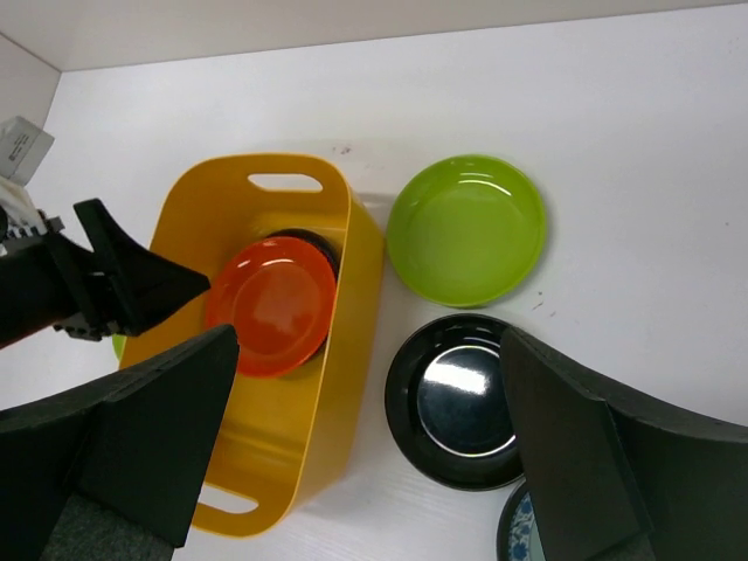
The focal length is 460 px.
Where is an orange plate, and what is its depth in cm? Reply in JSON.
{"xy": [274, 291], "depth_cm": 49.4}
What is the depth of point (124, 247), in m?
0.325
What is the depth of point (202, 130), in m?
0.612
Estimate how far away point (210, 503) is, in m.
0.481
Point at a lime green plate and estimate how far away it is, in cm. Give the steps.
Position in the image: (465, 228)
Opposite edges: (387, 231), (545, 231)
Size in the image = 545 - 387 = 158 px
True size ~ 15.1 cm
Distance = focal length * true size / size in the image = 460 * 15.1 / 158 = 44.0 cm
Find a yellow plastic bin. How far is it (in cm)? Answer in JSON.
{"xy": [286, 433], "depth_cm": 46.8}
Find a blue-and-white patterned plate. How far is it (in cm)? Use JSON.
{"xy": [518, 544], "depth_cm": 36.7}
